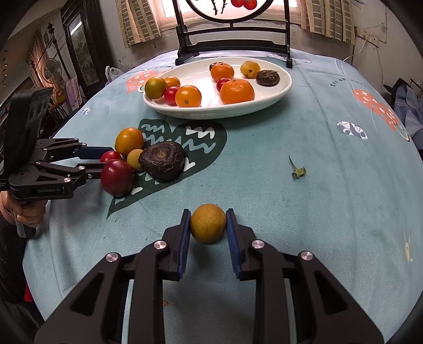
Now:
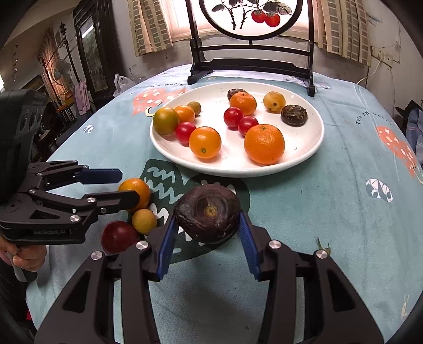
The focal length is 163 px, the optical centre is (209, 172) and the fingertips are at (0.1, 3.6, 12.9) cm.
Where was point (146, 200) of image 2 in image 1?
[140, 145]
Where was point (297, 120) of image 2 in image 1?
[269, 80]
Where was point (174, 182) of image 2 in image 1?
[164, 132]
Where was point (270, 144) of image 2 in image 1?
[240, 91]
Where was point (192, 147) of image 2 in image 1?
[177, 101]
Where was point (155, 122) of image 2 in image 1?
[146, 89]
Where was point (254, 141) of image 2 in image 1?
[228, 90]
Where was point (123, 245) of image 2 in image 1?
[118, 176]
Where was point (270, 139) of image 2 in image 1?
[240, 88]
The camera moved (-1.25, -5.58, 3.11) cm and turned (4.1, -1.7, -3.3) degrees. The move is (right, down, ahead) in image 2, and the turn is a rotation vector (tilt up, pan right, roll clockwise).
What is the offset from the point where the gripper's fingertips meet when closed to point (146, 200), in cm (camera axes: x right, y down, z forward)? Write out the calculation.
In image 1: (140, 145)
Lens distortion: too large to triangulate
Depth ~ 16.0 cm
Right of the camera ~ -6.6 cm
Down from the camera ~ 2.9 cm
From the fingertips = (right, down, depth) - fingertips = (-6.6, 2.9, 16.0) - (0.1, 3.6, 12.9) = (-6.7, -0.7, 3.1) cm
Is that point where the fingertips would close? no
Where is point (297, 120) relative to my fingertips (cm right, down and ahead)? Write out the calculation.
In image 1: (269, 80)
Lens distortion: too large to triangulate
Depth ~ 21.0 cm
Right of the camera ~ 13.1 cm
Down from the camera ~ -7.9 cm
From the fingertips = (right, down, depth) - fingertips = (13.1, -7.9, 21.0) - (0.1, 3.6, 12.9) = (13.0, -11.5, 8.1) cm
Is that point where the fingertips would close? no
